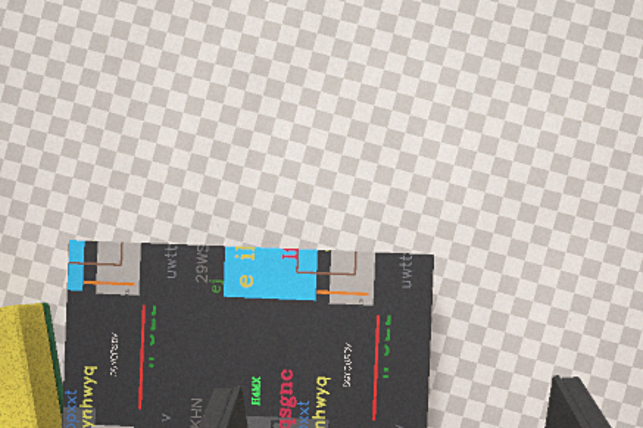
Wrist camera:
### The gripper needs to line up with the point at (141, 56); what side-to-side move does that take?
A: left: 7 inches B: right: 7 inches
A

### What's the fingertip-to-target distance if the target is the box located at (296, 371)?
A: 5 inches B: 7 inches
B

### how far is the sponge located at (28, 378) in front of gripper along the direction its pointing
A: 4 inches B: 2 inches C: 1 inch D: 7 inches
D

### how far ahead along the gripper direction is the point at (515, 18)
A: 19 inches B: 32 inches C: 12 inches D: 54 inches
C

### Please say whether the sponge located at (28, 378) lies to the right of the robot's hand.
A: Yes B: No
B

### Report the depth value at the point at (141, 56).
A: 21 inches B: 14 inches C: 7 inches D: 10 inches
B

